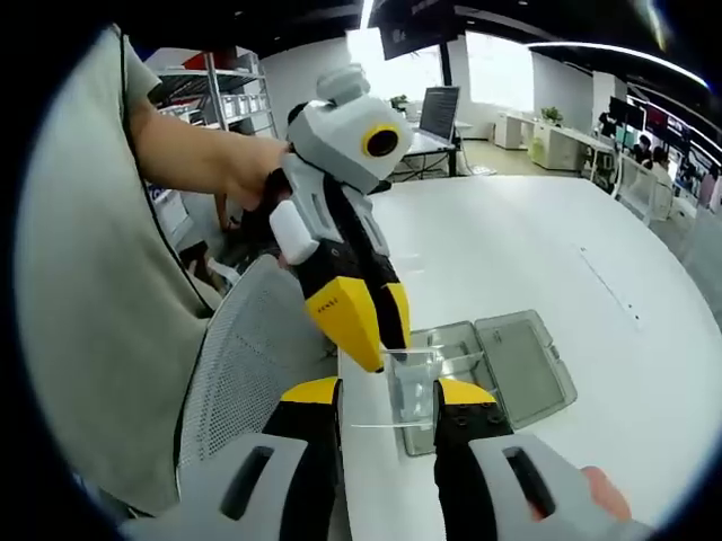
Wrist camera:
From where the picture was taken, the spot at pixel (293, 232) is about 4.1 inches away.
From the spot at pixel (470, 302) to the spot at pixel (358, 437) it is 11.0 inches.
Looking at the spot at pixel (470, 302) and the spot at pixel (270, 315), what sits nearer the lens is the spot at pixel (270, 315).
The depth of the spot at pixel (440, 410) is 3.2 inches.
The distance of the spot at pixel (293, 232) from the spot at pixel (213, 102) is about 87.3 inches.
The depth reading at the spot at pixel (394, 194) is 28.9 inches.
